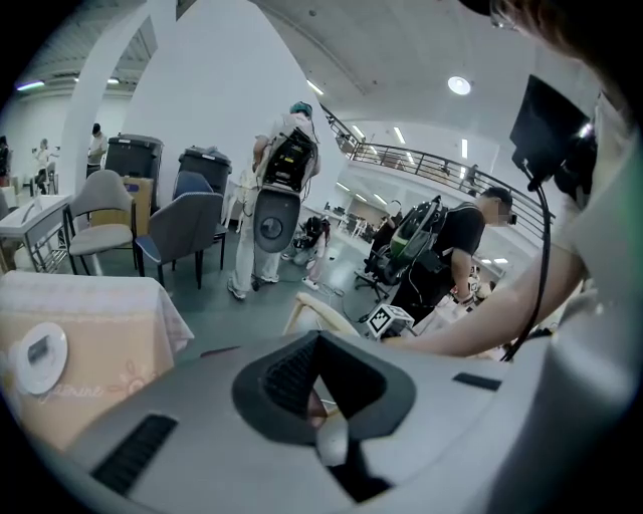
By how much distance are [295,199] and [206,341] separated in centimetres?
112.4

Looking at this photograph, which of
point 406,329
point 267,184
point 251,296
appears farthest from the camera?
point 251,296

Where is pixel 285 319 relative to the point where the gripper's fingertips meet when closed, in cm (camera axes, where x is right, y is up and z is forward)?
(-29.4, -49.0, 111.9)

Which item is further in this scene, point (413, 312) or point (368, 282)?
point (368, 282)

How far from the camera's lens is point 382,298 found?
2.306 m

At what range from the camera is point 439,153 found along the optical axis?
3.511 m

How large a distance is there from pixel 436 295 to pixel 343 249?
11.089ft

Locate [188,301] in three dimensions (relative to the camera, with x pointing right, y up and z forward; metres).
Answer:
(-0.986, -0.341, 0.910)

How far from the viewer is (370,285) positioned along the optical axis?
8.100 feet

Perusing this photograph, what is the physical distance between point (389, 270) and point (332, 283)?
0.826 meters

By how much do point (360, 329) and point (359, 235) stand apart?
397.8cm

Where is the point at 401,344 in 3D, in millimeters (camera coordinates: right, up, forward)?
(181, -195, 283)

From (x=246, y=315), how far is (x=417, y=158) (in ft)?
17.550

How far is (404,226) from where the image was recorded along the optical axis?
90.2 centimetres

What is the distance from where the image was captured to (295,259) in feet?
7.262

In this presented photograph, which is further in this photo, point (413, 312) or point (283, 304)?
point (283, 304)

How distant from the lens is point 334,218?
3408 millimetres

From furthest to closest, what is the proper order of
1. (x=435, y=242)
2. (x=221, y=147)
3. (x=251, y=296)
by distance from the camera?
(x=221, y=147)
(x=251, y=296)
(x=435, y=242)

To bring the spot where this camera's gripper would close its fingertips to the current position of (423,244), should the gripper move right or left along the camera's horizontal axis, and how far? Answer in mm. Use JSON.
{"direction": "right", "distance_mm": 603}

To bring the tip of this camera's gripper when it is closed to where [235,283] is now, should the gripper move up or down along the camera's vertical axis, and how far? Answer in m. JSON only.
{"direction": "down", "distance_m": 0.173}

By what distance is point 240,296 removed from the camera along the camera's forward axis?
1.185 meters

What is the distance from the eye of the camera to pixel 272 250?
3.560 feet

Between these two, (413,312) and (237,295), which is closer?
(413,312)

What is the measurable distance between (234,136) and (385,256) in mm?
2835

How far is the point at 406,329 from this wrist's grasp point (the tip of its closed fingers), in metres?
0.324

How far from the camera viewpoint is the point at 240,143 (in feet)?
5.925

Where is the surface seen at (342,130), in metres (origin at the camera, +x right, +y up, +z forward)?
(0.802, 4.450, 4.373)
